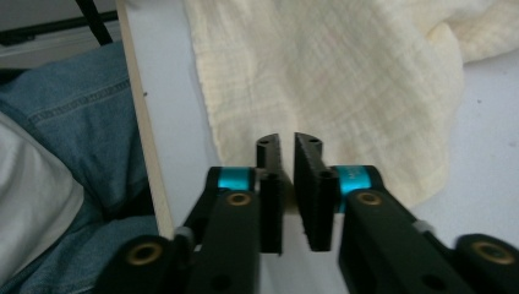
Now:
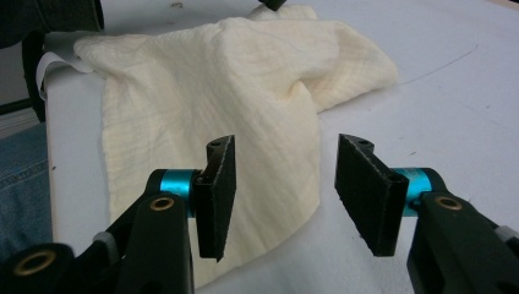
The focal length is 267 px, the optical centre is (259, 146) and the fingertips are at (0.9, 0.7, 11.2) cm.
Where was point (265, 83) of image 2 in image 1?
[407, 16]
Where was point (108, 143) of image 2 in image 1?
[203, 73]
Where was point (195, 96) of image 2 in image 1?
[305, 25]
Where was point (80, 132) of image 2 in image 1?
[169, 58]
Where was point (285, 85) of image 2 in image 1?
[429, 23]
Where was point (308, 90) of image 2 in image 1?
[455, 37]
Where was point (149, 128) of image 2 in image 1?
[246, 61]
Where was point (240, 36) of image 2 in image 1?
out of view
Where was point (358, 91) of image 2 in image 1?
[499, 49]
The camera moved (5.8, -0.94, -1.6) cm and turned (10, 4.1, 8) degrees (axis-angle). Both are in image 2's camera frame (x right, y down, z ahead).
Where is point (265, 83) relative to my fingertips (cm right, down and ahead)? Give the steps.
Match in image 1: (407, 16)
Lens distortion: small
Without the rotation = (407, 16) rotated by (-10, -4.1, -8) degrees = (360, 57)
Shift in x = 360 - 265 = 95 px
Pixels from centre = 360 - 259 = 101 px
Depth = (focal length · move right - pixels from centre · move ahead) / shift = (267 · 5.8 - 101 · (-1.6)) / 95 = (1548.6 - (-161.6)) / 95 = 1710.2 / 95 = 18.0 cm
Right of the camera = (x - centre x) · depth / focal length = (265 - 259) · 18.0 / 267 = 0.4 cm
Down from the camera = (y - centre y) · depth / focal length = (83 - 146) · 18.0 / 267 = -4.2 cm
Offset = (right, down, depth) - fingertips = (0.4, -4.2, 18.0) - (0.9, 0.7, 11.2) = (-0.5, -4.9, 6.8) cm
Between the fingers? no
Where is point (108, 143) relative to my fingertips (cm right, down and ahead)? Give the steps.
Match in image 1: (203, 73)
Lens distortion: small
Without the rotation = (203, 73) rotated by (-10, -4.1, -8) degrees = (178, 130)
Shift in x = 178 - 108 = 70 px
Pixels from centre = 178 - 259 = -81 px
Depth = (focal length · move right - pixels from centre · move ahead) / shift = (267 · 5.8 - (-81) · (-1.6)) / 70 = (1548.6 - 129.6) / 70 = 1419 / 70 = 20.3 cm
Right of the camera = (x - centre x) · depth / focal length = (108 - 259) · 20.3 / 267 = -11.5 cm
Down from the camera = (y - centre y) · depth / focal length = (143 - 146) · 20.3 / 267 = -0.2 cm
Offset = (right, down, depth) - fingertips = (-11.5, -0.2, 20.3) - (0.9, 0.7, 11.2) = (-12.4, -0.9, 9.1) cm
Between the fingers? no
